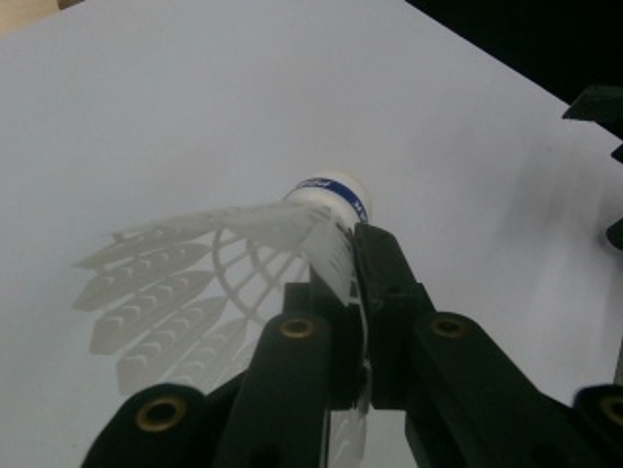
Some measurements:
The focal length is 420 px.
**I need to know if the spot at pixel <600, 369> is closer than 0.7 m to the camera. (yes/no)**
yes

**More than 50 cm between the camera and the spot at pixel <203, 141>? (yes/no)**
no

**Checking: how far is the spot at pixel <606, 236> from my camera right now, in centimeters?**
36.7 cm

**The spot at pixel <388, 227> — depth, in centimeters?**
31.1 cm

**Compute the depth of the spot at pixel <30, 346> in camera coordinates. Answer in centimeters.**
21.5 cm

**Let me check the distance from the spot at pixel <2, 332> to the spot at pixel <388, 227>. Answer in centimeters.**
24.2 cm

